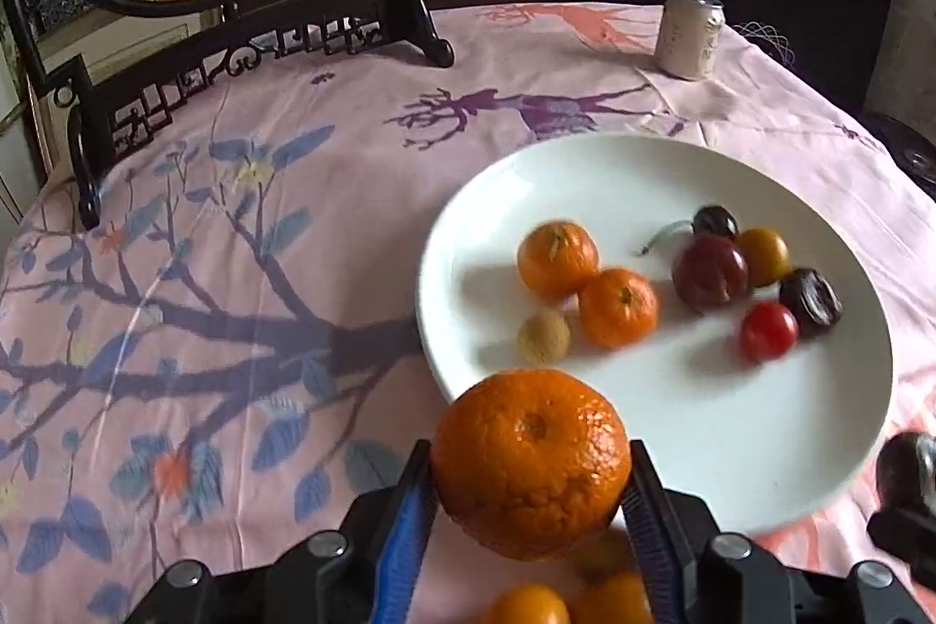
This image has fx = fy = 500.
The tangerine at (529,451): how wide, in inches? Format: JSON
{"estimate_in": 1.6}
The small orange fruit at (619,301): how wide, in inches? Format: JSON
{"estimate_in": 1.5}
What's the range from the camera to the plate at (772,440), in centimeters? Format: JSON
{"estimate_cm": 21.3}
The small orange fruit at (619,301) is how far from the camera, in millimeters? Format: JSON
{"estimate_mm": 221}
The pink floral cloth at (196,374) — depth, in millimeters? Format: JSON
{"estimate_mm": 224}
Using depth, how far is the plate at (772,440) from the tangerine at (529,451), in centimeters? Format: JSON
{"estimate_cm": 16.8}
